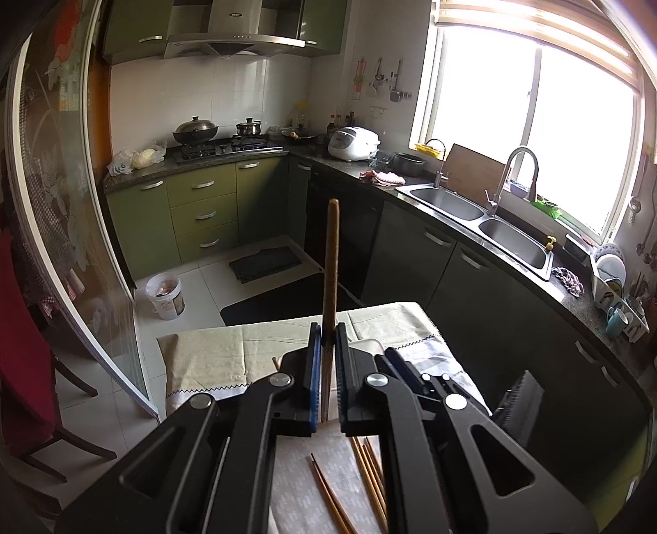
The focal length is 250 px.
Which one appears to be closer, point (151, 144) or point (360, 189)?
point (360, 189)

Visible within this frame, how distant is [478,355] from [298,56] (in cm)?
253.0

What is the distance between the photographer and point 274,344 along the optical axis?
1.643 feet

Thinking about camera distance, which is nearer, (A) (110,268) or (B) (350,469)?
(B) (350,469)

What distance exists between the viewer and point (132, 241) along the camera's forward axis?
4.131 ft

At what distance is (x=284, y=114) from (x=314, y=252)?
1298 mm

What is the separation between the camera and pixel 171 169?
1.194m

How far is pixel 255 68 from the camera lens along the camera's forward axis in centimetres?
151.6

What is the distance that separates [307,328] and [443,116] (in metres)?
1.600

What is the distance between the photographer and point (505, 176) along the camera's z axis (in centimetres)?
94.7

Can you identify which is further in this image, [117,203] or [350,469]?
[117,203]

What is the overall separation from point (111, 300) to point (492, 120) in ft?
7.484

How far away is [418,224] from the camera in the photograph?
1.022 meters

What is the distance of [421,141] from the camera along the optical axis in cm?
148.1

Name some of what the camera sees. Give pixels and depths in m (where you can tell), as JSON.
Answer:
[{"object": "brown wooden chopstick", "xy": [331, 263]}, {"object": "beige cloth", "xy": [230, 353], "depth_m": 0.466}, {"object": "sink counter", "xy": [472, 214]}]

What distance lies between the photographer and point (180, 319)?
4.383 feet

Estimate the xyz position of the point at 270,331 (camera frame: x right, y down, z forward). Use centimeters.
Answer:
(-12.1, 13.4, 52.6)

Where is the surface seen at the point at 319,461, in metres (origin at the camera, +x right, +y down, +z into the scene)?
(-0.011, 0.307, 0.319)
